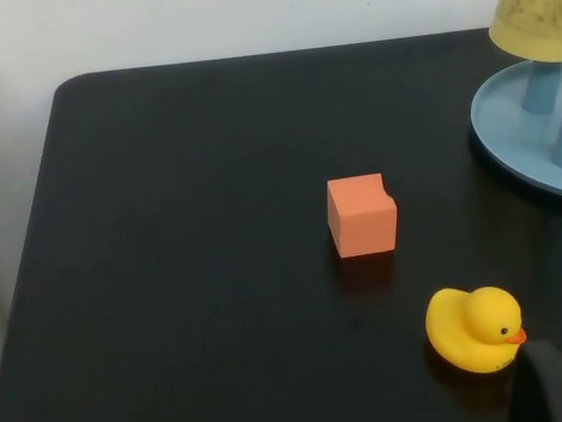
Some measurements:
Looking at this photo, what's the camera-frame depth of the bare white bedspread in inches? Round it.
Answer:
No bare white bedspread visible
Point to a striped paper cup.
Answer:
Can't see any striped paper cup
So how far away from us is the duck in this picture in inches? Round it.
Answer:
15
